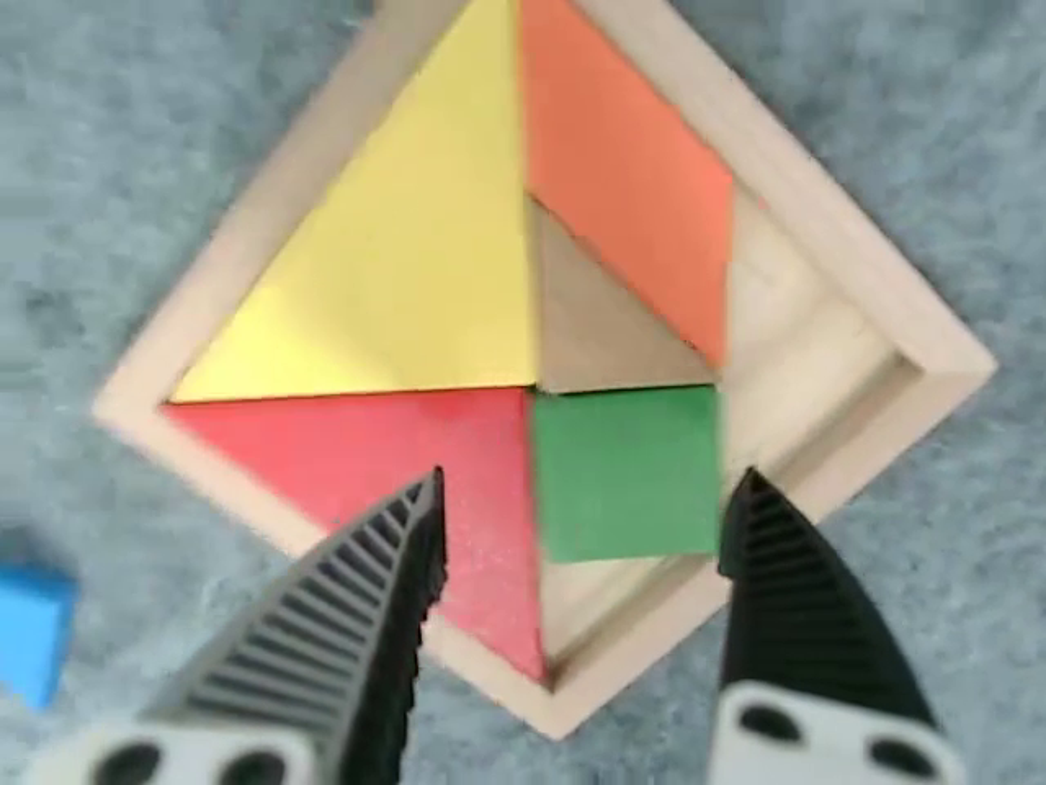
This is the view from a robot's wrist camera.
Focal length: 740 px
Question: Seen from the camera, does reaching the green square at [625, 475] from its right put the hand between the yellow triangle at [411, 264] and the green square at [625, 475]?
Answer: no

Question: To crop away whatever lies beyond the green square at [625, 475], on the side opposite the yellow triangle at [411, 264], which edge of the image would you trim, right or left?
Answer: right

Question: Tapping the square wooden tray at [932, 365] on its right edge sends it which way, away from the centre or toward the centre of the image?
Answer: toward the centre

Question: If the square wooden tray at [932, 365] gets towed away from the middle of the image, which side goes first, left or right?
Answer: right

